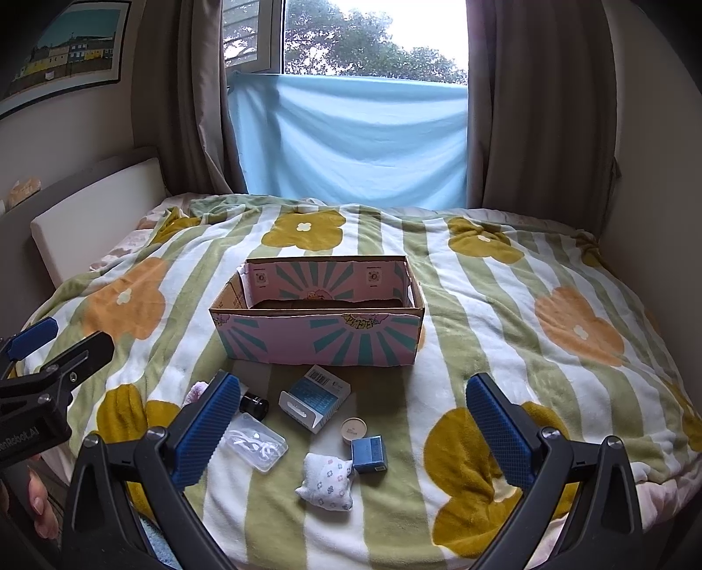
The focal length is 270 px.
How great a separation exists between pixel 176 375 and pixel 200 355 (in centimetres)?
6.0

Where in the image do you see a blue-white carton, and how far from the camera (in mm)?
[315, 396], 362 mm

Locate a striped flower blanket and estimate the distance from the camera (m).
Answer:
[503,307], 0.493 m

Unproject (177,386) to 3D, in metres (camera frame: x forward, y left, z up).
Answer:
(0.372, 0.296, -0.149)

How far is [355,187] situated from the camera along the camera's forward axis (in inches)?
46.70

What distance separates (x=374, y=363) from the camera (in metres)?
0.40

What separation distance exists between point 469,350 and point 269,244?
592 millimetres

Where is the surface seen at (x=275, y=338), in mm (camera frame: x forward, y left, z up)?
(385, 113, -57)

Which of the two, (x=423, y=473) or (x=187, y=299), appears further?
(x=187, y=299)

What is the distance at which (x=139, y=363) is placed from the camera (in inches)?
16.01

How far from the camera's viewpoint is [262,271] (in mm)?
520

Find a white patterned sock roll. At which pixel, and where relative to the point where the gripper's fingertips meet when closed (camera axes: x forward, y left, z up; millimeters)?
[326, 479], offset (118, 28, -161)

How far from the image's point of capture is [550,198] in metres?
0.90

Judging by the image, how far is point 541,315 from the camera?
0.48m

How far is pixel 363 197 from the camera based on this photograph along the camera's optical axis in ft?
3.97

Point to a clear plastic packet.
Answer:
(256, 443)

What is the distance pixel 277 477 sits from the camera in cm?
27.8

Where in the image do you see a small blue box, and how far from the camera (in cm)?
(368,453), 28.3 cm

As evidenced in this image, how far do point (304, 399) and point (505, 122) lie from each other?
1123 millimetres

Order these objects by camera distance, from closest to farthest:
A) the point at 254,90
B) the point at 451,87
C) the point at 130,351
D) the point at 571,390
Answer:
the point at 571,390 < the point at 130,351 < the point at 451,87 < the point at 254,90

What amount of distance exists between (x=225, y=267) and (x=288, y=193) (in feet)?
2.50

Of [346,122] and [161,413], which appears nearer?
[161,413]

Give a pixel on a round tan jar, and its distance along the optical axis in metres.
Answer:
[352, 430], 0.321 metres
